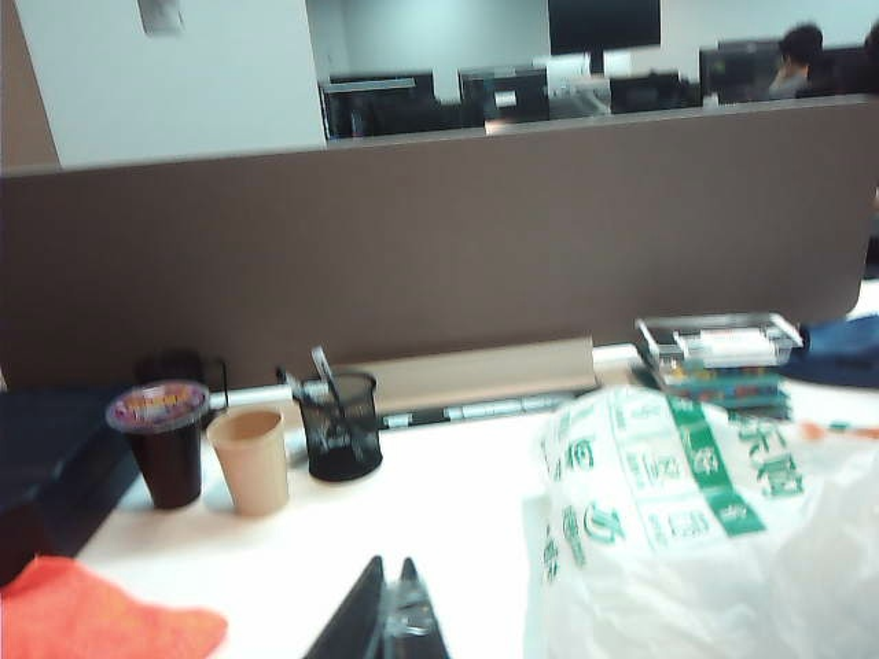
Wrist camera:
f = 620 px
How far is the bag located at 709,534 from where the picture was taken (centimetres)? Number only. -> 36.7
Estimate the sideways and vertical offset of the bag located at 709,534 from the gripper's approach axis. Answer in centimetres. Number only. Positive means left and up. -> (-15.8, -20.3)
